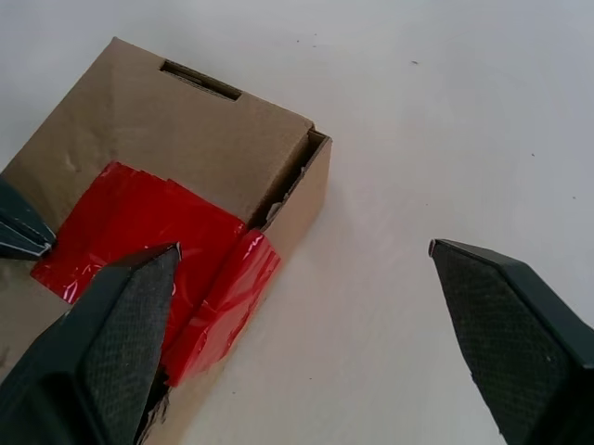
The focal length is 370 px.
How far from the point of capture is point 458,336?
0.290 ft

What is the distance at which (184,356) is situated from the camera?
10.9 centimetres

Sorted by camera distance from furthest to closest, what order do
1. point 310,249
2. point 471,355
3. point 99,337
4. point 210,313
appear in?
point 310,249 > point 210,313 > point 471,355 > point 99,337

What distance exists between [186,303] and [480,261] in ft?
0.273

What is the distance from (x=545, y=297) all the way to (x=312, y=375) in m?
0.112

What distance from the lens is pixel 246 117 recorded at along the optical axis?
0.135 meters

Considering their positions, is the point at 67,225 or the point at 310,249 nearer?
the point at 67,225

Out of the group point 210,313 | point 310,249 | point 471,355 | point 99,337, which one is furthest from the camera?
point 310,249

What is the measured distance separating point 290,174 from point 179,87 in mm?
55

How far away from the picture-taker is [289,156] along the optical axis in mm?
129

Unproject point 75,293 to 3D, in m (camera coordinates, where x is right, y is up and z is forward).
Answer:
(-0.071, -0.024, 0.119)

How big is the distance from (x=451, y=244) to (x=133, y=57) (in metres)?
0.138

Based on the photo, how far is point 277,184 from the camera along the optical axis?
12.9 cm

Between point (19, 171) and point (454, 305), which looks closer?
point (454, 305)

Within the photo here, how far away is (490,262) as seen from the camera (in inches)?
2.97

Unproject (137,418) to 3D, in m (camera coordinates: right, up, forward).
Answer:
(-0.031, -0.040, 0.074)

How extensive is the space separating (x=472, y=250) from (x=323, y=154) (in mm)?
69

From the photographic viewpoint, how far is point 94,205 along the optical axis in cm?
12.7

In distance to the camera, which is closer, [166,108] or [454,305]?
[454,305]

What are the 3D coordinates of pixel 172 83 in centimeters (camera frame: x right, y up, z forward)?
(-4.6, 5.4, 14.2)

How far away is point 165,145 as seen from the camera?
0.135 meters

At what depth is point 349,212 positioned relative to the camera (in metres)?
0.178
